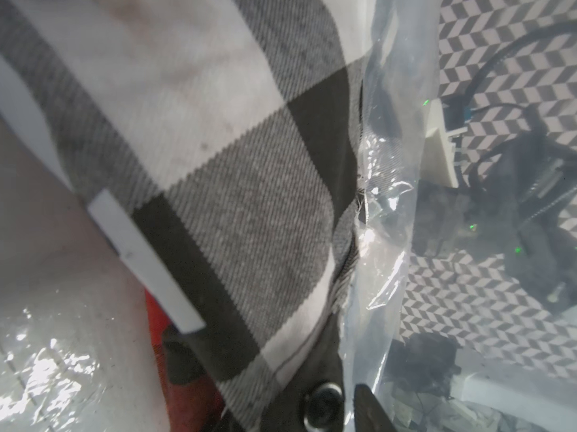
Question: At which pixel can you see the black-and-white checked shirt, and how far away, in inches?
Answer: x=218, y=171, 2 inches

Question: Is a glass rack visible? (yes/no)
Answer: no

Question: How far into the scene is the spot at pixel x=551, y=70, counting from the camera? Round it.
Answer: ~19 inches

